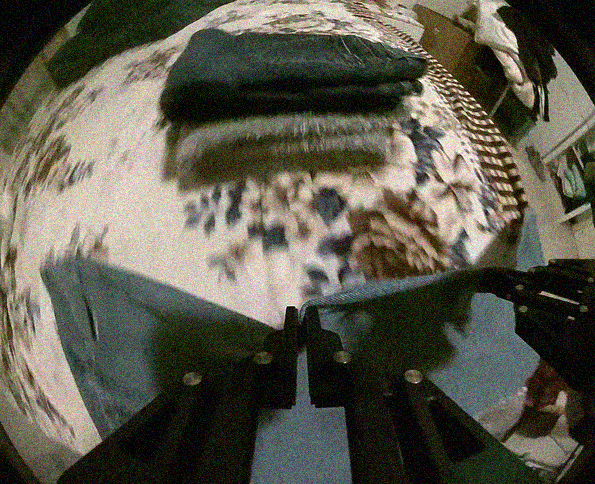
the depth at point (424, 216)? 30.9 centimetres
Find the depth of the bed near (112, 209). 30.3 centimetres
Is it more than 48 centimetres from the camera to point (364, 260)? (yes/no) no
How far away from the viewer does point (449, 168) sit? 33.6 centimetres
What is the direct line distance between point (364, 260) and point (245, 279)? 15.7 centimetres
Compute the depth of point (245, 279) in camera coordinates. 28.1 centimetres
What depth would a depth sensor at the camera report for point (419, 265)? 29.1 centimetres
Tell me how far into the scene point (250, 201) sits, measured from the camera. 30.8 centimetres
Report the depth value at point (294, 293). 27.8 centimetres
